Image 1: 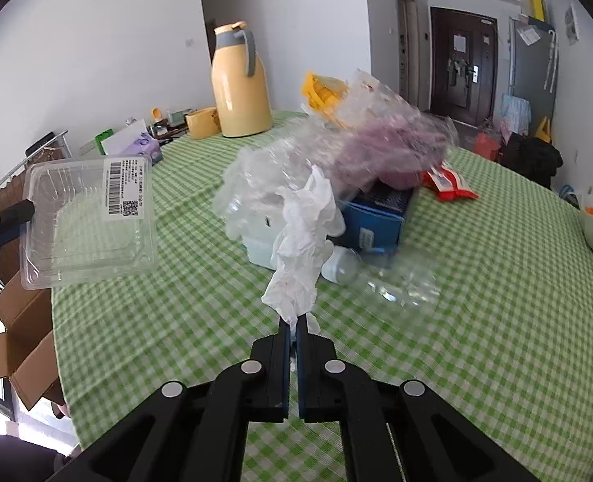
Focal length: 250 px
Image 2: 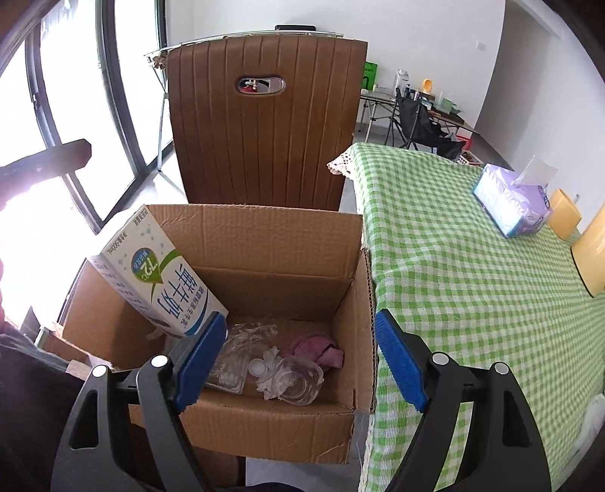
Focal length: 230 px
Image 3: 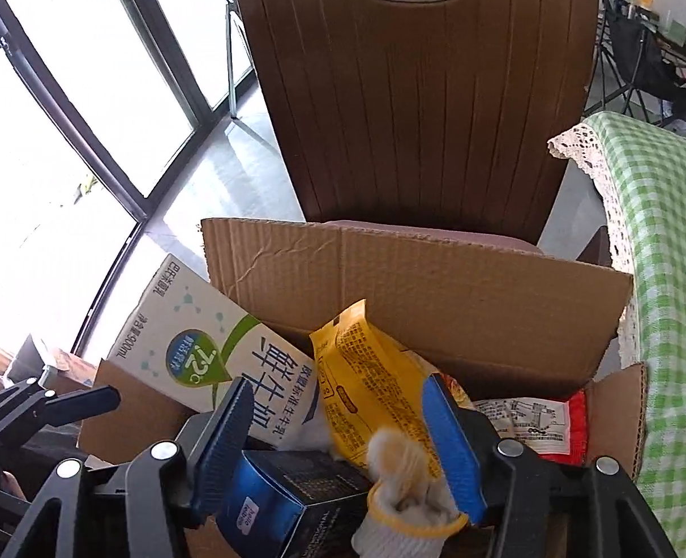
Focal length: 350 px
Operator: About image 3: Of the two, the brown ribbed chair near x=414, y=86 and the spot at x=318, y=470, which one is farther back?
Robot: It's the brown ribbed chair near x=414, y=86.
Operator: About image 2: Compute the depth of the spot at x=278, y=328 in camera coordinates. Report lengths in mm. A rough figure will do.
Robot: Looks like 419 mm.
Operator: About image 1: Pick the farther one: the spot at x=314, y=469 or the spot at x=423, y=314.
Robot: The spot at x=423, y=314, by depth.
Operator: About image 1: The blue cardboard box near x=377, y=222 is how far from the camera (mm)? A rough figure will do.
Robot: 206 mm.
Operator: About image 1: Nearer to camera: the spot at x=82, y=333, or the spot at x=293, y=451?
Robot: That's the spot at x=293, y=451.
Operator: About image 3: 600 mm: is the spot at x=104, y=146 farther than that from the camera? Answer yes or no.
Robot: yes
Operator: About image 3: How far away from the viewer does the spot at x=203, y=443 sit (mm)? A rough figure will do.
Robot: 74 mm, roughly.
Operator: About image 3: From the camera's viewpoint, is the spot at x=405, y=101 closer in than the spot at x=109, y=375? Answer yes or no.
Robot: no
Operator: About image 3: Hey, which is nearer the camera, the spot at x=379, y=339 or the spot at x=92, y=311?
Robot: Closer: the spot at x=379, y=339
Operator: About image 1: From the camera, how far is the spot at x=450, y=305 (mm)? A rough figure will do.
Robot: Somewhere near 195 mm.
